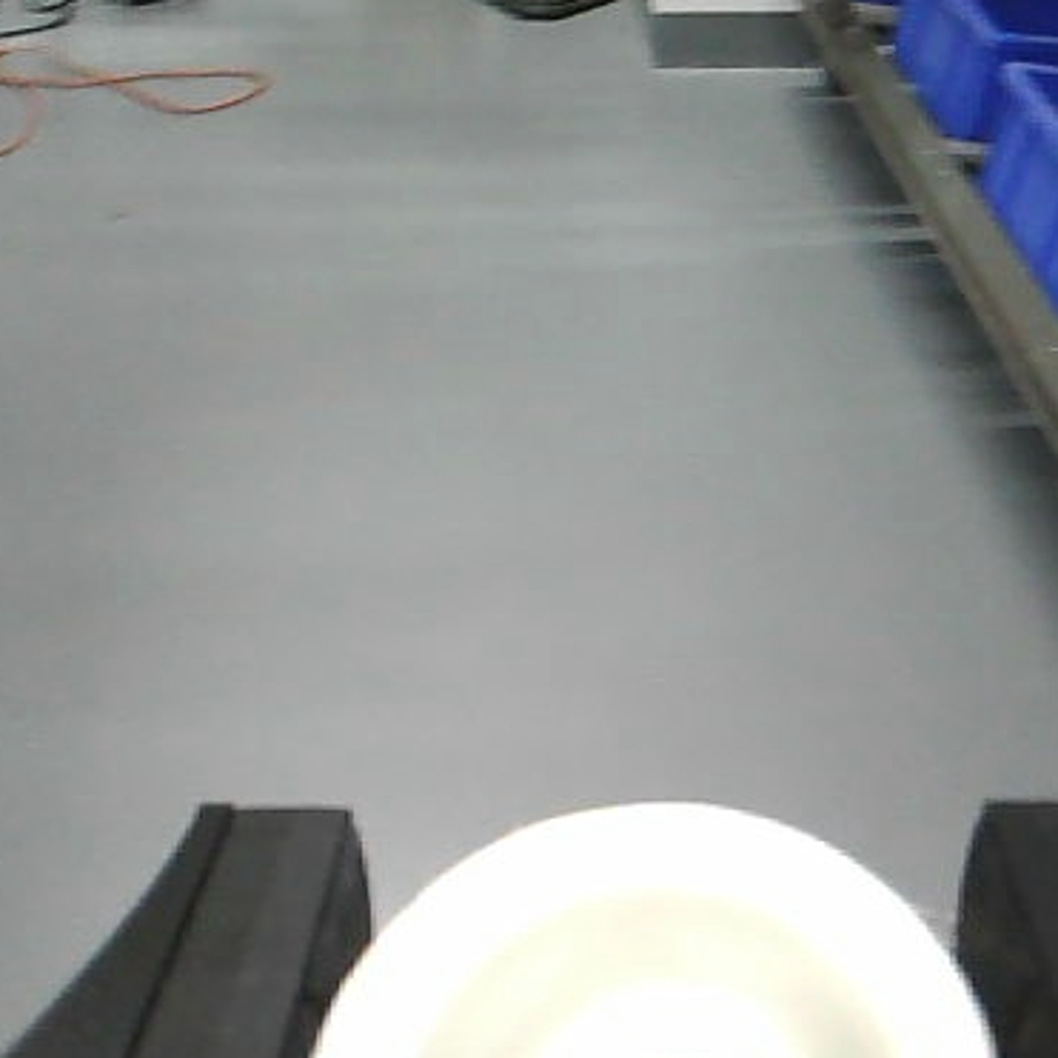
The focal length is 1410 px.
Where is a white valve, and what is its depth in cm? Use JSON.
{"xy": [654, 1025], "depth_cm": 11.8}
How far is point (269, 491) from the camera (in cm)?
179.1
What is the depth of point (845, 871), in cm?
11.4
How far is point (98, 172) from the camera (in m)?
2.312
